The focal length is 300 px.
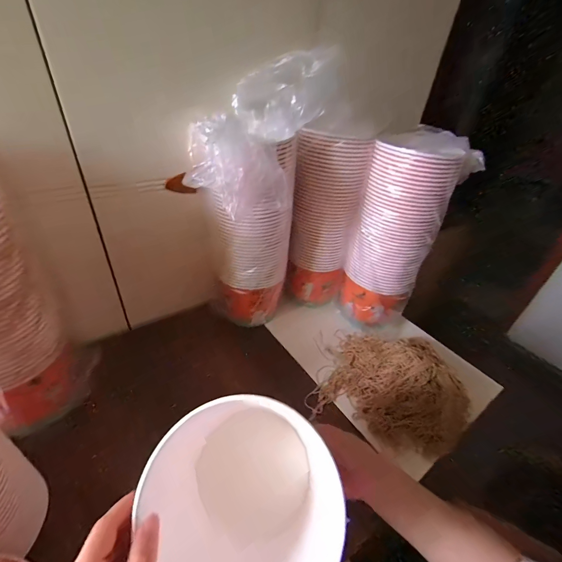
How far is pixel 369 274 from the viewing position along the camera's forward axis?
67.5 cm

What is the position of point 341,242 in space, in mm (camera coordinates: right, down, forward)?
(137, -87, 681)

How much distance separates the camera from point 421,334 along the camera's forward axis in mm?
800

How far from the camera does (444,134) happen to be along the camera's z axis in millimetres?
600

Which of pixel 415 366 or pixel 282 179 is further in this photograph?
pixel 415 366

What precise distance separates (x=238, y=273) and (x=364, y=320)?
34.0 cm

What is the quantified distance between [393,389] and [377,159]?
43.9 centimetres

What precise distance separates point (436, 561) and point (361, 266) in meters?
0.486

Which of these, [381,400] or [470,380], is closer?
[381,400]

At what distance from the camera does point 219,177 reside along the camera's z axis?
0.411 m

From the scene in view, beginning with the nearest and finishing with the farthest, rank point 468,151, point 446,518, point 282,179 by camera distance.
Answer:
point 446,518 → point 282,179 → point 468,151

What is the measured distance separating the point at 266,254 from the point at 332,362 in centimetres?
28.7

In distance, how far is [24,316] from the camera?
1.336 ft

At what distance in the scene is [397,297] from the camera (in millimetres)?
701

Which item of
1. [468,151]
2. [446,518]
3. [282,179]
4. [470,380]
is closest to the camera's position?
[446,518]

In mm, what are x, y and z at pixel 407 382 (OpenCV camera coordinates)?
(244, 194, 572)

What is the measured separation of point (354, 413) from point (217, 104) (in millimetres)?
813

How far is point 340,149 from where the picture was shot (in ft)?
1.881

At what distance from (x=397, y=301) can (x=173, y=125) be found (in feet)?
2.477

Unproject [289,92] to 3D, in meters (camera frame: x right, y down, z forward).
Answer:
(0.013, -0.300, 0.475)

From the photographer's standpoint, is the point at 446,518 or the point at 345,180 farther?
the point at 345,180

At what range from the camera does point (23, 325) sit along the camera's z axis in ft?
1.334

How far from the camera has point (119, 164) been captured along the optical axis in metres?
0.853
